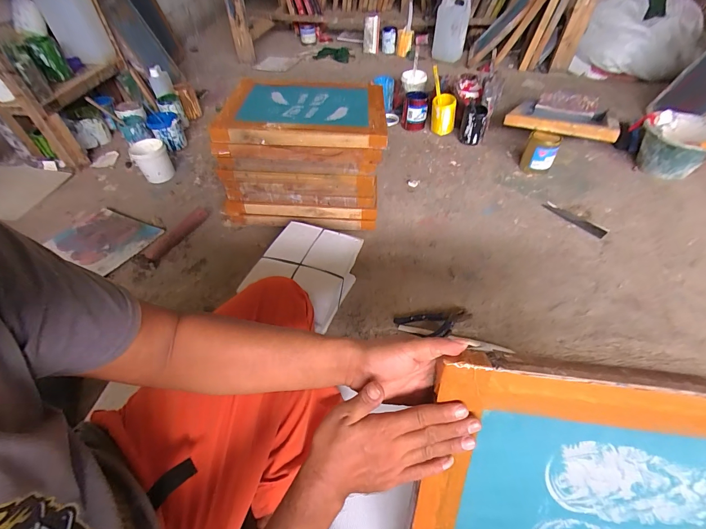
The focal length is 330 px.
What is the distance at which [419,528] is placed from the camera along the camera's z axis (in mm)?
406

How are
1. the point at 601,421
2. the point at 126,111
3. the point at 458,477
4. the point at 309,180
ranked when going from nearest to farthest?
the point at 601,421 < the point at 458,477 < the point at 309,180 < the point at 126,111

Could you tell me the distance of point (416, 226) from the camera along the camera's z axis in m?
1.068

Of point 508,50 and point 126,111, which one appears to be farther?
point 508,50

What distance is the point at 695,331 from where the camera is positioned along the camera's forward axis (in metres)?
0.776

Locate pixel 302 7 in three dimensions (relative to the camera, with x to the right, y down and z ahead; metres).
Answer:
(-0.315, -1.591, 2.026)

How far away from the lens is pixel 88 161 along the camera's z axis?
1199mm

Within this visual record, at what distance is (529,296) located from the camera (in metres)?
0.871

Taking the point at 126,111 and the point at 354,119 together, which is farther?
the point at 126,111

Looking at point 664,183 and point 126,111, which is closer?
point 664,183

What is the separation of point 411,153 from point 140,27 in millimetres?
1400

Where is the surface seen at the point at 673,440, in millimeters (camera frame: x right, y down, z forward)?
(324, 179, 331)

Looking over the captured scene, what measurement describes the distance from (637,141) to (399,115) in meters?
0.903

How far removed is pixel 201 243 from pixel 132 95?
0.838m

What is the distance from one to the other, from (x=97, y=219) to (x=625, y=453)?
1342 mm

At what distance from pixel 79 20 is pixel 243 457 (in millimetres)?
1582

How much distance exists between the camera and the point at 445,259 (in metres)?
0.961

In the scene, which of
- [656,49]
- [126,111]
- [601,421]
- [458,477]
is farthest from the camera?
[656,49]

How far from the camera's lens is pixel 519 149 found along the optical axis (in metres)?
1.278

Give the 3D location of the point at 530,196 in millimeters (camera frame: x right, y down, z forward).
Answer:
(610, -233, 1124)

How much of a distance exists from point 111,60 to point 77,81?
6.90 inches

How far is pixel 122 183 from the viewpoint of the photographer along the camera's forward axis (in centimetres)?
116.8

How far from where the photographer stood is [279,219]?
1.023m
